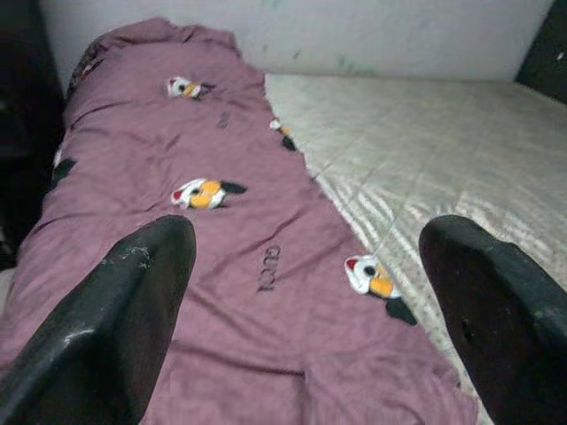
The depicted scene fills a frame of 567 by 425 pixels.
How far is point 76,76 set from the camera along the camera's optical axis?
105.9cm

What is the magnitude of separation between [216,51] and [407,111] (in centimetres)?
64.2

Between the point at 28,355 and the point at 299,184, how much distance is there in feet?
2.174

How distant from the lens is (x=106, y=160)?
2.311 ft

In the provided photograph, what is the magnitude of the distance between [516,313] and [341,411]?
332mm

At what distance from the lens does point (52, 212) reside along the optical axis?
1.951 feet

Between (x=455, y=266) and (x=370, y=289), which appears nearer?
(x=455, y=266)

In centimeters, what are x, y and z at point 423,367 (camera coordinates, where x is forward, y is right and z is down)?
(42.1, 16.3, 18.3)

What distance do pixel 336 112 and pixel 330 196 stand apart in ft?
1.499

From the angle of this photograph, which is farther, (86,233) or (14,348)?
(86,233)

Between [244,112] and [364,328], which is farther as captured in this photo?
[244,112]

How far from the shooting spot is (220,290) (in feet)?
1.585

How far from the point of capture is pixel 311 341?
439mm

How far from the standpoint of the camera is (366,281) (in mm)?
533

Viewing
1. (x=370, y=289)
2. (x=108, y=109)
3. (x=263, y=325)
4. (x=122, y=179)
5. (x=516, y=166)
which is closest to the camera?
(x=263, y=325)

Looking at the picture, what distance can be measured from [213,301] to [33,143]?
778 mm

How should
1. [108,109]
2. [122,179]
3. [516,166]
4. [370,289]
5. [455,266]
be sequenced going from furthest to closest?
[516,166]
[108,109]
[122,179]
[370,289]
[455,266]

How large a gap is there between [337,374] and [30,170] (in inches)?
35.95

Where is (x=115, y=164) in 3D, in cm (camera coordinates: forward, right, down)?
(69.8, -33.2, -9.3)

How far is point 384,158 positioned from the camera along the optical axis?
896 mm

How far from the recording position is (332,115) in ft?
3.527

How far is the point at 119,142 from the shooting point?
75.7 cm

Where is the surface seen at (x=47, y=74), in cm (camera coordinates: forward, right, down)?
(105.0, -70.1, -40.3)
